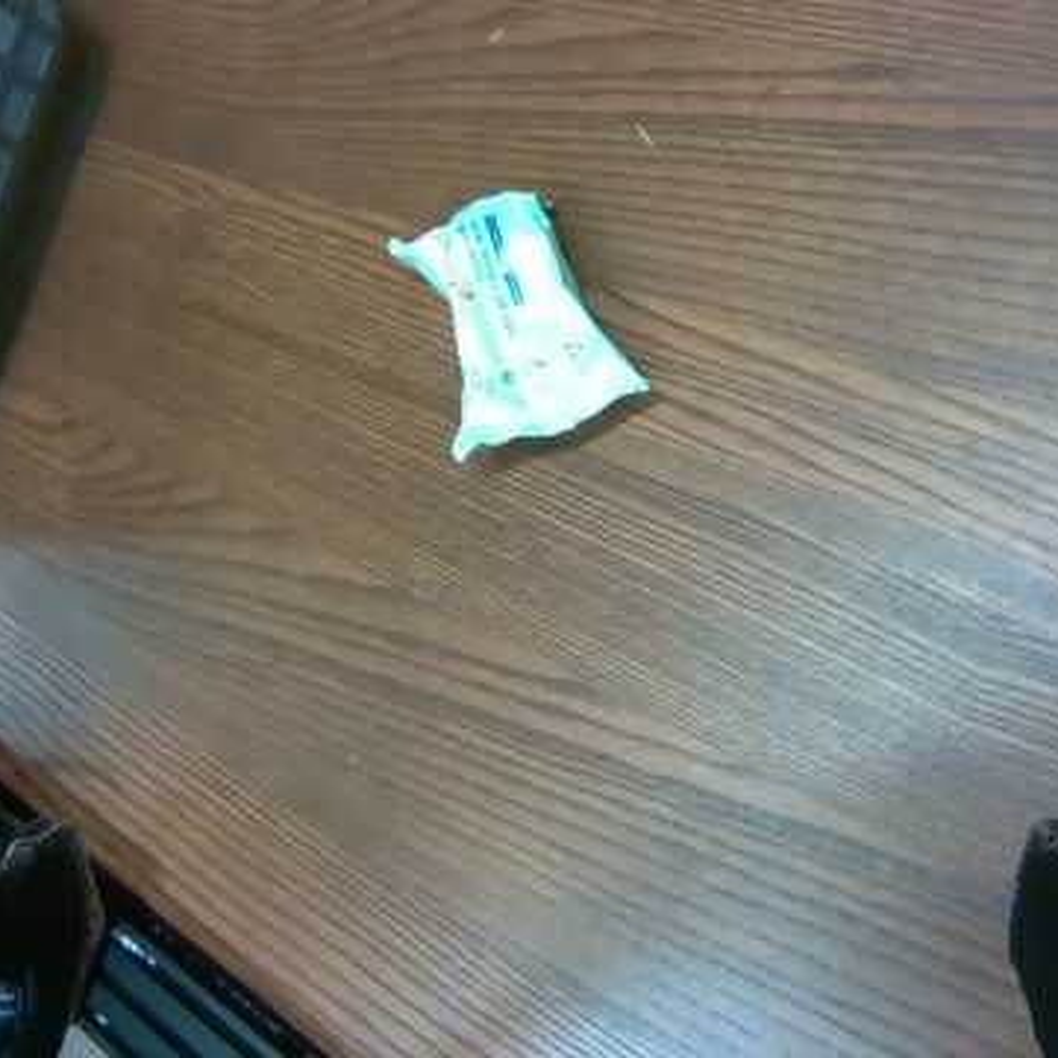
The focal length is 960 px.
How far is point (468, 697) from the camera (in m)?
0.43
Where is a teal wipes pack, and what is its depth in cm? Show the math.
Location: (545, 368)
Edge pixels: (456, 217), (557, 433)
Size in pixels = sqrt((557 - 456)^2 + (433 - 217)^2) = 238 px
Real size ≈ 10.6 cm
Distance from the camera = focal length * real size / size in pixels = 960 * 10.6 / 238 = 42.8 cm
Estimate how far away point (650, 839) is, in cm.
38.3
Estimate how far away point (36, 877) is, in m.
0.09
